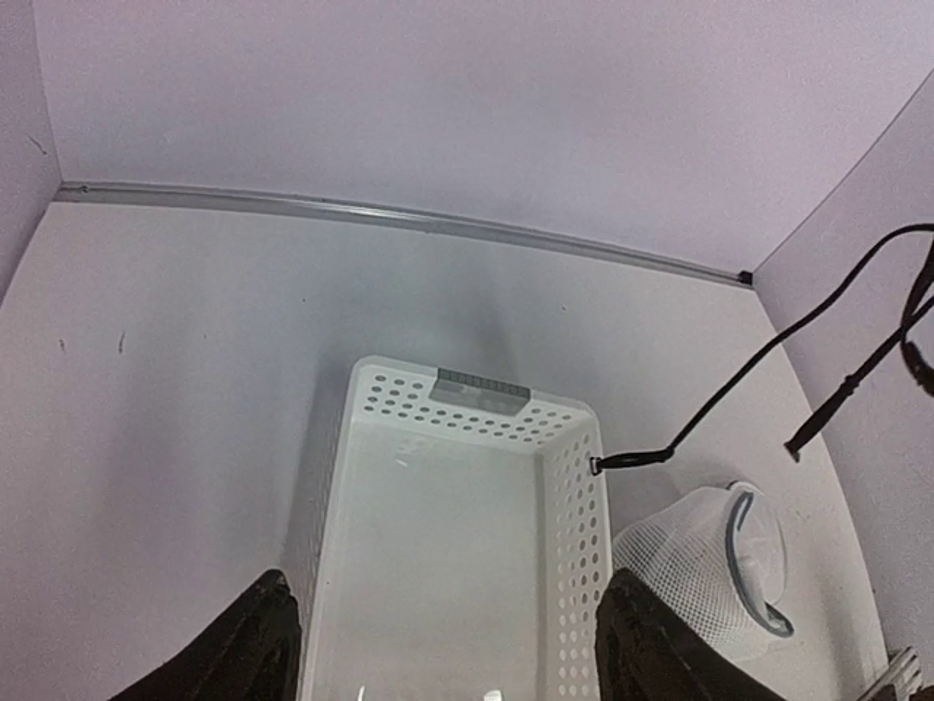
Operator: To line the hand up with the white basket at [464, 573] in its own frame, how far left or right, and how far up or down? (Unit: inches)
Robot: right by 0.4, then down by 9.7
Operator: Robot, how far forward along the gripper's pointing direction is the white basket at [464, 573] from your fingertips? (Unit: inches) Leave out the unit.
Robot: 7.9
